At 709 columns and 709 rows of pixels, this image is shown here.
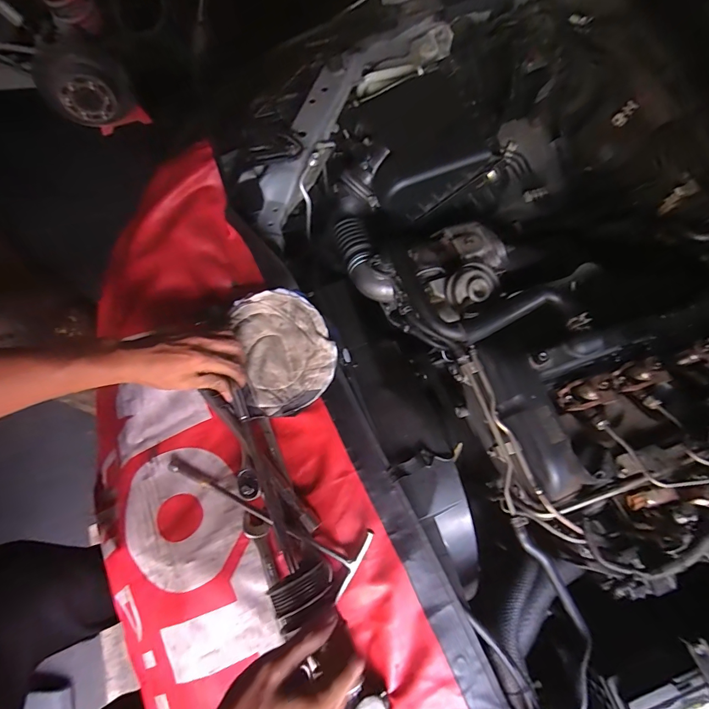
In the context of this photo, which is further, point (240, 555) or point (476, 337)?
point (476, 337)

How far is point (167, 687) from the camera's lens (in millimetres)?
474

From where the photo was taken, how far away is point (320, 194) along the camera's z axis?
85.6 centimetres

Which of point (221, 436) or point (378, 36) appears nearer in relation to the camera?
point (221, 436)

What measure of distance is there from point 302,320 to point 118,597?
1.504ft

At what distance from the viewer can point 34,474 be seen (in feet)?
4.450

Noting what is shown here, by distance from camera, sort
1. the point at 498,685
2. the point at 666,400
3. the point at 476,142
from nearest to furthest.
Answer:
the point at 498,685
the point at 666,400
the point at 476,142

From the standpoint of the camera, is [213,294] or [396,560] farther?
[213,294]

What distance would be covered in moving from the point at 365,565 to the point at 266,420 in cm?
22.0

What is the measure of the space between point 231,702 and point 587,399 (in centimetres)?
53.6

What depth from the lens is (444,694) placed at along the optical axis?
0.425 meters

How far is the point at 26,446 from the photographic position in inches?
53.23

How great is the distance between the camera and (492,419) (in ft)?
1.815

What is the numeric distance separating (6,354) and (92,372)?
7.3 cm

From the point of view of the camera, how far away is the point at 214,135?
70.1 cm

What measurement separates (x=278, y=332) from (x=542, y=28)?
90.2 centimetres

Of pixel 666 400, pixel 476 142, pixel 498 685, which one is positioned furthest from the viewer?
pixel 476 142

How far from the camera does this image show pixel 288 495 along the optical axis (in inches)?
19.35

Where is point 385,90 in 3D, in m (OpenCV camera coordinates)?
(0.060, -0.510, 0.765)

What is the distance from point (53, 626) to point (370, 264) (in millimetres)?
698

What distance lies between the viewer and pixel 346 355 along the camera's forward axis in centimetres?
56.0

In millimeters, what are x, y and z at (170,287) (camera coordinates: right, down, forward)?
(-279, -101, 601)

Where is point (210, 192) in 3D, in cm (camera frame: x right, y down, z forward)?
(-23.2, -26.0, 64.0)
